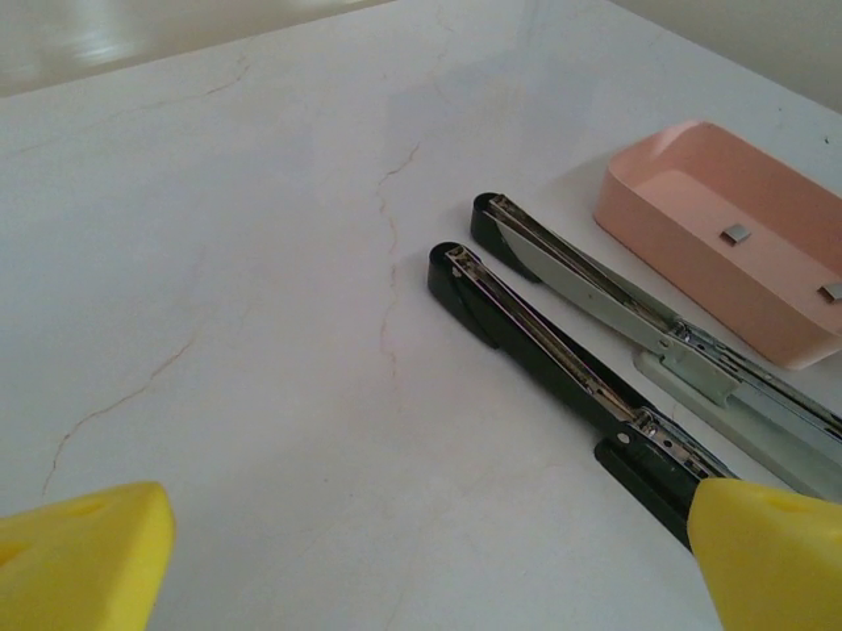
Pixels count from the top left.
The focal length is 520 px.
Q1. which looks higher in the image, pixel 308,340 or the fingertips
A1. pixel 308,340

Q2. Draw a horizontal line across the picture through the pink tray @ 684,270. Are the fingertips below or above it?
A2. below

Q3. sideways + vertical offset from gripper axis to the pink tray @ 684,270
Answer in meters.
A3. 0.163 to the right and 0.044 down

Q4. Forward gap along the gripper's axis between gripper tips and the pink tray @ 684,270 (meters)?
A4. 0.238

